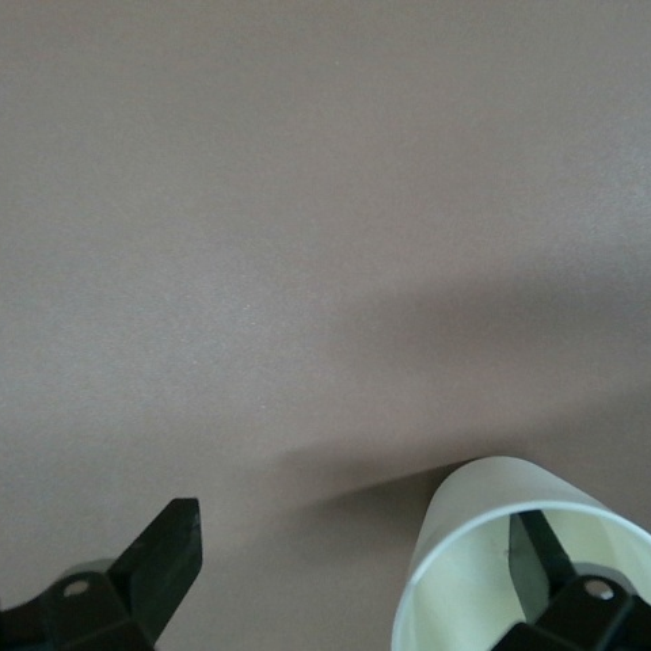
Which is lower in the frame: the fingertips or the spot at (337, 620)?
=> the spot at (337, 620)
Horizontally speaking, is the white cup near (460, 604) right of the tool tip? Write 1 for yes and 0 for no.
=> 1
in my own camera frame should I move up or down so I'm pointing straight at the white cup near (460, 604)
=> down
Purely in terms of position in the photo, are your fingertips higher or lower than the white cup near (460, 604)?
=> higher
